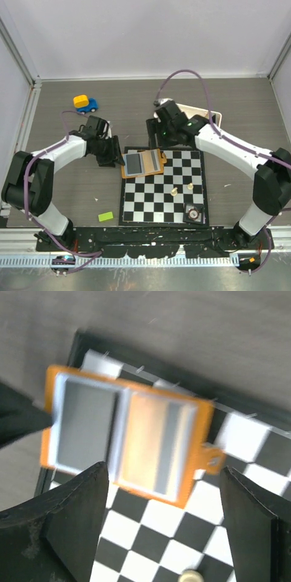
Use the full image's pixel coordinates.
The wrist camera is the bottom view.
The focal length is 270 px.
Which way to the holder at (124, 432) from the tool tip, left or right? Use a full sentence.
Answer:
To line up with the holder at (124, 432), the gripper must shift left.
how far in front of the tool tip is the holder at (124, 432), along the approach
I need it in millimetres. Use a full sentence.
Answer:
To be level with the holder at (124, 432), the gripper must still advance 79 millimetres.
